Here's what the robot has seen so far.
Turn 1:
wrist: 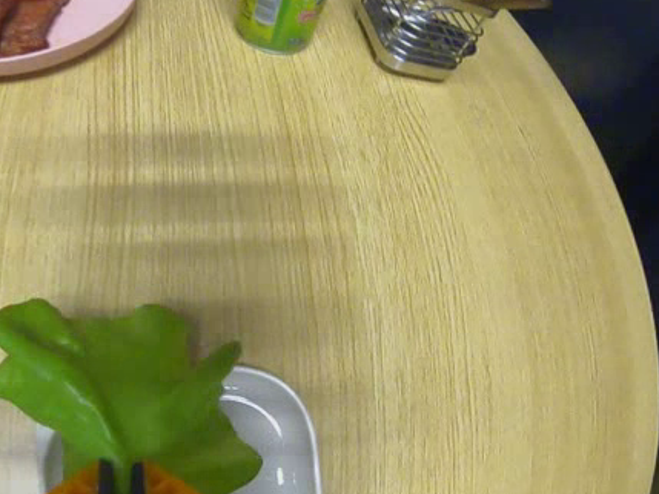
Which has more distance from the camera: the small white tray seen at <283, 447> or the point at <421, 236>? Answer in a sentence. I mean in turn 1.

The point at <421, 236> is further.

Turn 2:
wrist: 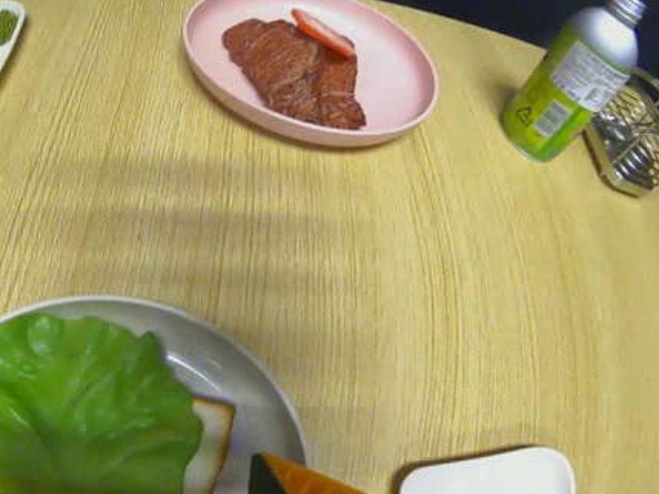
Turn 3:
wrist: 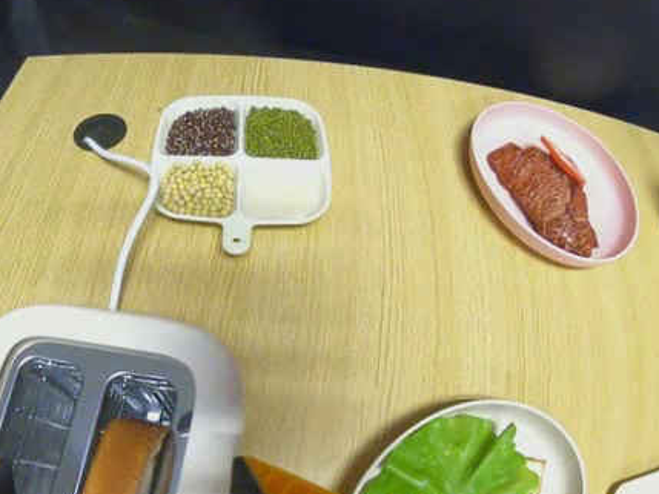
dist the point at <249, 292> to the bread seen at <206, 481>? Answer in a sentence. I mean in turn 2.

I get 12.3 centimetres.

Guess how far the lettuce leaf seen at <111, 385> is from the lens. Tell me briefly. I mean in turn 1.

Depth: 14.9 centimetres.

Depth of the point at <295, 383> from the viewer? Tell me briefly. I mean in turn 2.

Depth: 26.5 centimetres.

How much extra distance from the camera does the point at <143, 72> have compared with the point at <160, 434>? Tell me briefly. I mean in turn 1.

Roughly 18.8 centimetres farther from the camera.

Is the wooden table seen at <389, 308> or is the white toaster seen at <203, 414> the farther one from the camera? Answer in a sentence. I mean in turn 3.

The wooden table sits farther back.

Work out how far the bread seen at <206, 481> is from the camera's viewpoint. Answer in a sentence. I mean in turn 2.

I'd estimate 20.8 centimetres.

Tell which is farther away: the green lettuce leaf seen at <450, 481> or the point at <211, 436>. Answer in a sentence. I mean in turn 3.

The green lettuce leaf seen at <450, 481> is further away.

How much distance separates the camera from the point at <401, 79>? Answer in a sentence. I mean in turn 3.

The depth is 60.5 centimetres.

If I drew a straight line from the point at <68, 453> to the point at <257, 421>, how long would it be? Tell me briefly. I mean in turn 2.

Around 9.4 centimetres, point to point.

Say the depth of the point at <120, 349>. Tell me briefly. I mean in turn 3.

19.1 centimetres or so.

